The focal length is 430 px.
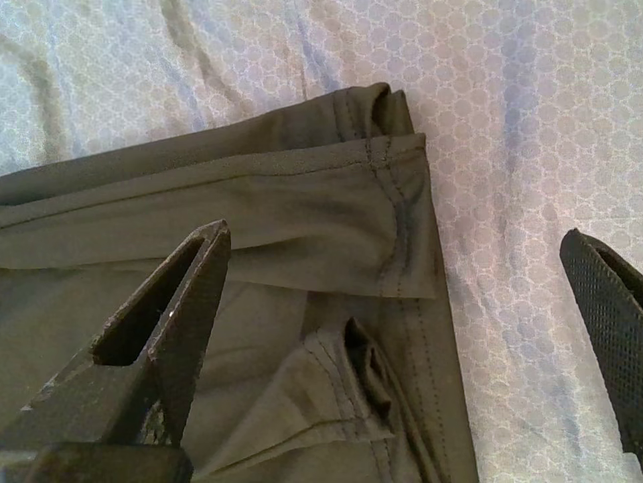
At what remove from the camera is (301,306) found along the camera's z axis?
185mm

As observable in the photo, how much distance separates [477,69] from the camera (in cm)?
16.2

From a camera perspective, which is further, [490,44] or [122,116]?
[122,116]

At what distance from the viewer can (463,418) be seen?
0.161 m

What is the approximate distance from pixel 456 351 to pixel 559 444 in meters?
0.051

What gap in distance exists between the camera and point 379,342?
171mm

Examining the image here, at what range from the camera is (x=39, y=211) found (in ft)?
0.703

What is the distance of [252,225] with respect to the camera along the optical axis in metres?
0.183

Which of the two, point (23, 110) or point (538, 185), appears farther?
point (23, 110)

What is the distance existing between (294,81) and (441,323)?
12.0 cm

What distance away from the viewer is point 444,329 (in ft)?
0.538

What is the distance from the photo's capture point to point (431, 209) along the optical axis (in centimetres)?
16.3

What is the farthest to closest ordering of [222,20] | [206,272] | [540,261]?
[222,20] → [540,261] → [206,272]

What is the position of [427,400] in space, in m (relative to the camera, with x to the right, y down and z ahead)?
(0.042, 0.062, 0.164)

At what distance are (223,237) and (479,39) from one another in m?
0.128

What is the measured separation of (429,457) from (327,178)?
11.6 centimetres

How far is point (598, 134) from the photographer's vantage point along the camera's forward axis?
5.88 inches

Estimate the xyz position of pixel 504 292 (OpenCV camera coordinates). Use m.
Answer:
(0.070, 0.020, 0.158)

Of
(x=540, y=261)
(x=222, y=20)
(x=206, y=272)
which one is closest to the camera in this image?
(x=206, y=272)

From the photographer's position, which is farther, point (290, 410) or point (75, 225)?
point (75, 225)

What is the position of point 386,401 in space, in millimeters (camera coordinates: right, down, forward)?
(24, 60, 159)

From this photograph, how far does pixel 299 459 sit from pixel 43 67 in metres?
0.226

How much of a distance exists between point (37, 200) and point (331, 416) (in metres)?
0.171
